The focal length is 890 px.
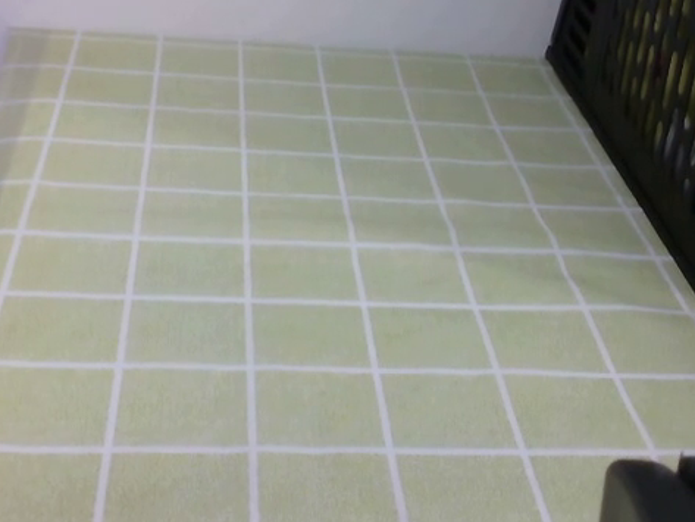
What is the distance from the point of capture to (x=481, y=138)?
1.702 feet

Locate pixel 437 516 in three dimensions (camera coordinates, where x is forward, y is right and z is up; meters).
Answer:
(0.299, 0.030, -0.086)

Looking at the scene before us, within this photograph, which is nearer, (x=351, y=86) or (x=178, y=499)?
(x=178, y=499)

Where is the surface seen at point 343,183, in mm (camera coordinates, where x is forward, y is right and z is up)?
(463, -2, 40)

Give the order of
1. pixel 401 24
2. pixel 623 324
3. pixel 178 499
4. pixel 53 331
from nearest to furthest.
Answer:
pixel 178 499
pixel 53 331
pixel 623 324
pixel 401 24

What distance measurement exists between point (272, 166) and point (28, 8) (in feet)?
0.722

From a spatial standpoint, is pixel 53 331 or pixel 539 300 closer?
pixel 53 331

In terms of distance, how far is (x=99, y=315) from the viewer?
14.20 inches

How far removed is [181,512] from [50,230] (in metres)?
0.169

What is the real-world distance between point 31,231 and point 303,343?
0.138 meters

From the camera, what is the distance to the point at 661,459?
332mm

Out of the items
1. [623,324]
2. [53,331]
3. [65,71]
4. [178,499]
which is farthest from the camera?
[65,71]

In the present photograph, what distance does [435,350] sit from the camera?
0.365 meters

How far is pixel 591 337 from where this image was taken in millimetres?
384

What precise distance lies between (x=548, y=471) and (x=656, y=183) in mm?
205

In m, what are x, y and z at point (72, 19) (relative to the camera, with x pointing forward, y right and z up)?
(0.577, -0.175, 0.153)

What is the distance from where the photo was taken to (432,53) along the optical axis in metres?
0.606

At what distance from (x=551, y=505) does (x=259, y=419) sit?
107 millimetres

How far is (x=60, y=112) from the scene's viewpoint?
0.492 m

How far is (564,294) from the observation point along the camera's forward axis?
40.7 cm

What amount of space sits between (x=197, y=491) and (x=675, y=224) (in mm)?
275

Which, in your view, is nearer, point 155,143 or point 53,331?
point 53,331

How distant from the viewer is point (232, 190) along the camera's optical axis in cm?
44.6
